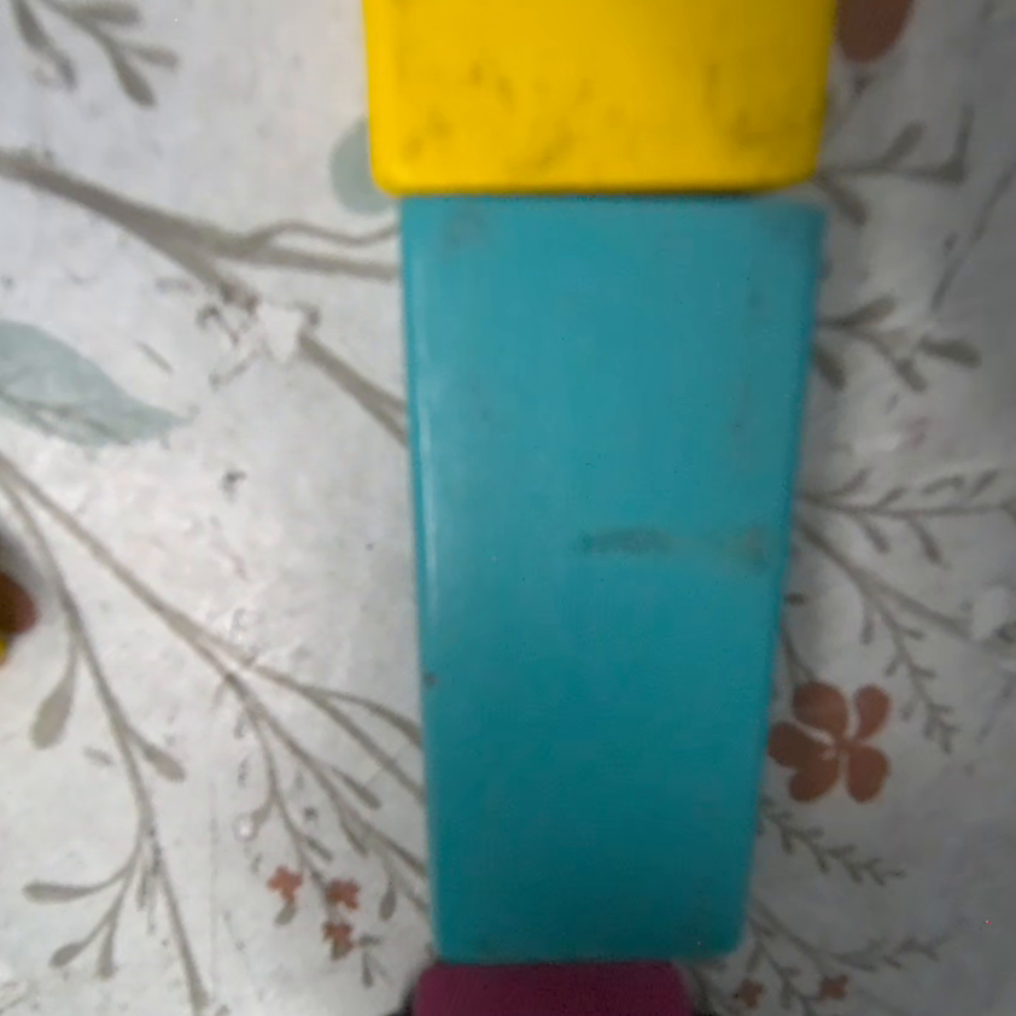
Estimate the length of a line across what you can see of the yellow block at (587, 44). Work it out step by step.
True size ≈ 2.9 cm
Edge pixels: (366, 44), (831, 44)
Size in the image = 831 − 366 = 465 px
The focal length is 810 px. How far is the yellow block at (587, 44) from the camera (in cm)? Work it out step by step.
Distance = focal length × true size ÷ size in the image = 810 × 2.9 ÷ 465 = 5.1 cm
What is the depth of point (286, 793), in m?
0.09
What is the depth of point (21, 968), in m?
0.09
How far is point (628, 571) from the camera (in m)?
0.06
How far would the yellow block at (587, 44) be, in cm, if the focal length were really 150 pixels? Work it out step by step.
Distance = focal length × true size ÷ size in the image = 150 × 2.9 ÷ 465 = 0.9 cm
